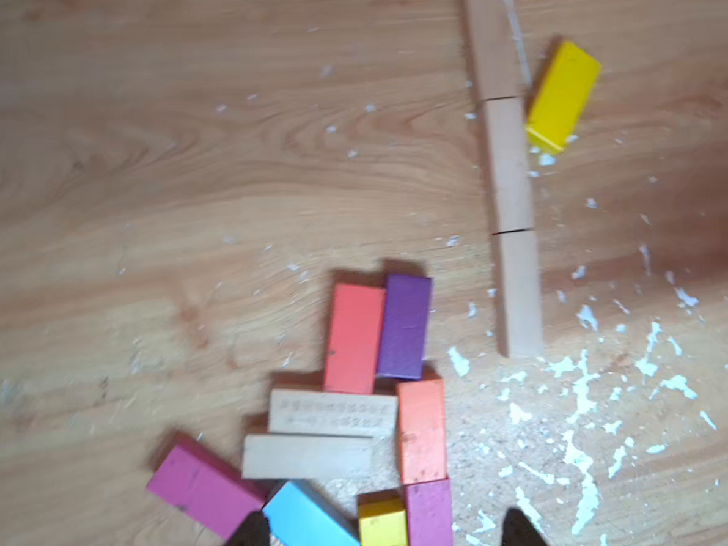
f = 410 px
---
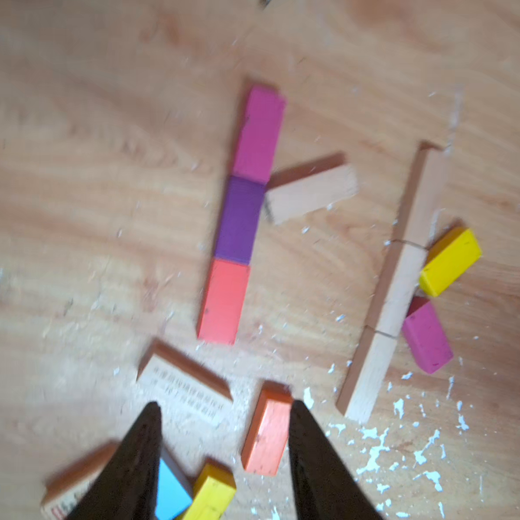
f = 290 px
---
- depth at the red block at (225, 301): 0.22 meters
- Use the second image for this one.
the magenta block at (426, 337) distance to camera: 0.26 meters
